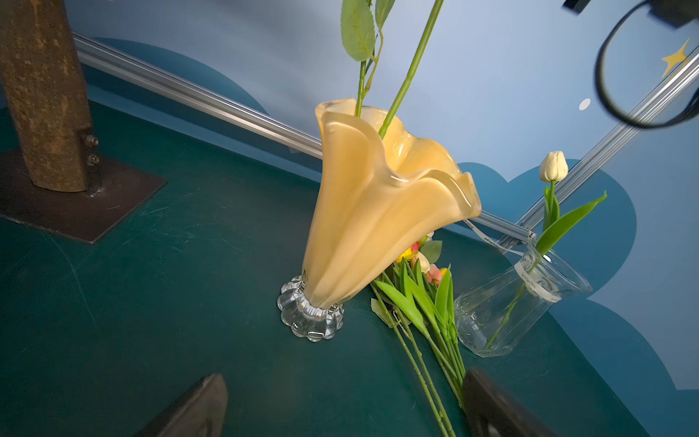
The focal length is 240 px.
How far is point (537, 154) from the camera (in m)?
0.657
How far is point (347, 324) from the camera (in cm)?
32.0
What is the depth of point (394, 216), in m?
0.179
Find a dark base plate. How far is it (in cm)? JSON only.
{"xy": [78, 216], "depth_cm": 25.7}
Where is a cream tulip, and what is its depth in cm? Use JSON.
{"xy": [554, 167], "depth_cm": 35.9}
